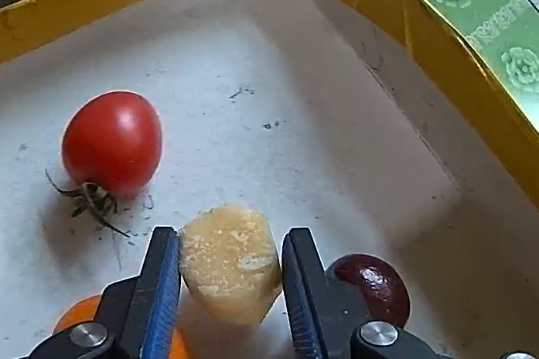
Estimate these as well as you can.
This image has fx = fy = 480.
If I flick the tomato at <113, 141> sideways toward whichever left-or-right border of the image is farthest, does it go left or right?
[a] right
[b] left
a
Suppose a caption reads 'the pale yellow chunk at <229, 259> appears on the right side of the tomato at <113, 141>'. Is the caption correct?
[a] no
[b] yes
b
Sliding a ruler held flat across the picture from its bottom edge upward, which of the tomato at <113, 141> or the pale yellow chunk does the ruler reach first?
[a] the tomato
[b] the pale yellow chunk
b
